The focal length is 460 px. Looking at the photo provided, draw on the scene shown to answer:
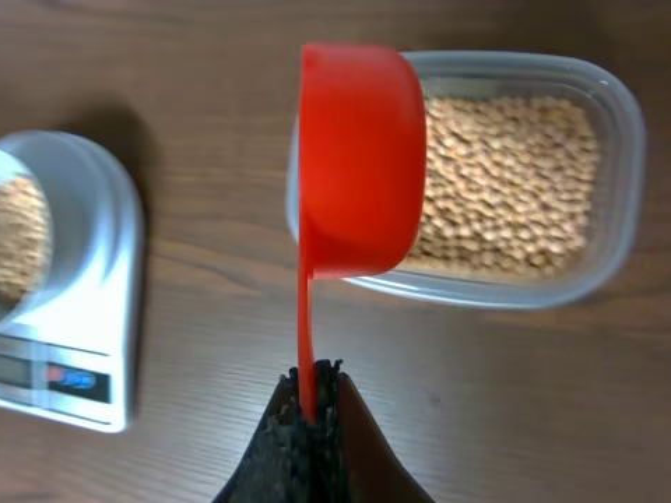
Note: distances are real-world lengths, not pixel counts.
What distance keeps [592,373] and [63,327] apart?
359 mm

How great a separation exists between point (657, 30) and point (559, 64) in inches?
4.23

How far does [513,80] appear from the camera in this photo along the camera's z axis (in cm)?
22.6

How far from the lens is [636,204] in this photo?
20.7cm

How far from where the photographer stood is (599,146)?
226 mm

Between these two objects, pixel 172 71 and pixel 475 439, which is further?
pixel 172 71

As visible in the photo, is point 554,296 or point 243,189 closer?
point 554,296

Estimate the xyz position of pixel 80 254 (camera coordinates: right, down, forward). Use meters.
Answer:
(-0.174, 0.002, 0.295)

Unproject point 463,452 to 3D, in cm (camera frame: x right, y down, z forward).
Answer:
(7.9, 12.5, 28.8)

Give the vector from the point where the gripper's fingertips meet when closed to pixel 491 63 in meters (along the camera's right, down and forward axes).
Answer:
(0.081, -0.124, 0.126)

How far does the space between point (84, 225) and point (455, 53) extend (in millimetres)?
254

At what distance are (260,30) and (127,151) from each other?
138 mm

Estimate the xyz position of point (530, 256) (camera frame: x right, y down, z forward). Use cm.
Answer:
(9.8, 0.2, 23.6)

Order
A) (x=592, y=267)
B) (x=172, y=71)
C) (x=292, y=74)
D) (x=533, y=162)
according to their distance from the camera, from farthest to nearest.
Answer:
1. (x=172, y=71)
2. (x=292, y=74)
3. (x=533, y=162)
4. (x=592, y=267)

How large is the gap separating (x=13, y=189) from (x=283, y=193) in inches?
7.66

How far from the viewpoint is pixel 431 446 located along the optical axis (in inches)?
11.51

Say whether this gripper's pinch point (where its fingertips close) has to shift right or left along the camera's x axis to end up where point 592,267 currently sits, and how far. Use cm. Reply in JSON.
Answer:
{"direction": "right", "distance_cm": 12.2}

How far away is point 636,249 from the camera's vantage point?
271 mm

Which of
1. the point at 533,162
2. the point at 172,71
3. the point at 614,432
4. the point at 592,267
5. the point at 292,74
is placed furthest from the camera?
the point at 172,71

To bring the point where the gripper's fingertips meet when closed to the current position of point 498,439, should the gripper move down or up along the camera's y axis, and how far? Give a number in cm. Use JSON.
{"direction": "down", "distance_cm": 8.0}

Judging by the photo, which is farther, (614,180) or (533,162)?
(533,162)

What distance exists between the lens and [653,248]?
10.59 inches

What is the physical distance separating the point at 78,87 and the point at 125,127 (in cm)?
5.9

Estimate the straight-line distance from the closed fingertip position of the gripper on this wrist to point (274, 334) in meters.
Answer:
0.225

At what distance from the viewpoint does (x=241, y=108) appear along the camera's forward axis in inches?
12.75

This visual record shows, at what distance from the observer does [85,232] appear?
11.79 inches

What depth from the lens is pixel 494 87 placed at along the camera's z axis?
231 mm
